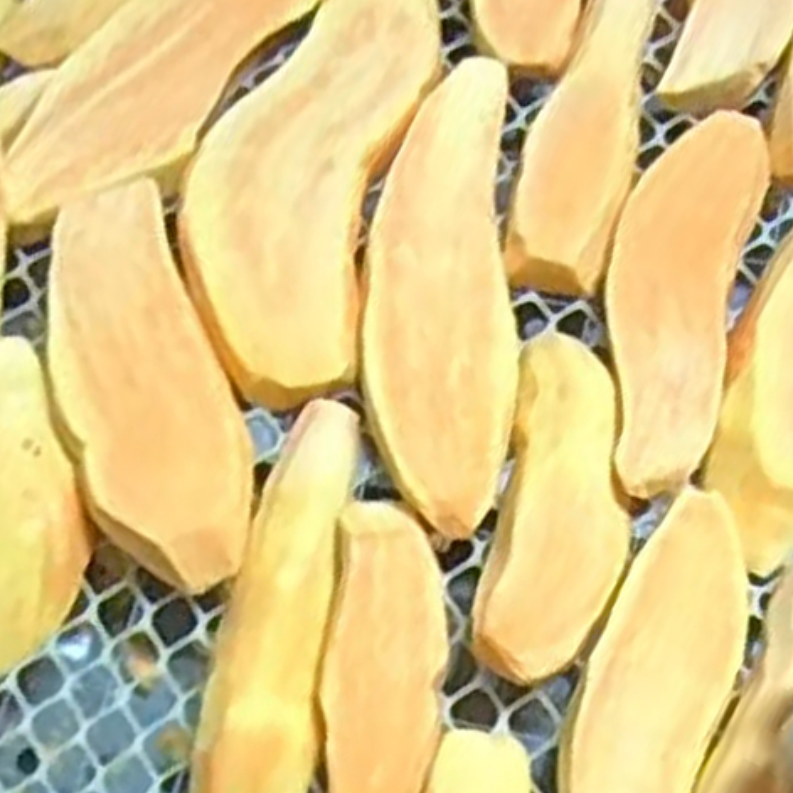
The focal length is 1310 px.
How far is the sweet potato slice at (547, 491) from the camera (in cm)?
47.7
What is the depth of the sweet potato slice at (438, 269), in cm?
50.5
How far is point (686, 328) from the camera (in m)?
0.49
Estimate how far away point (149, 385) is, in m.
0.48
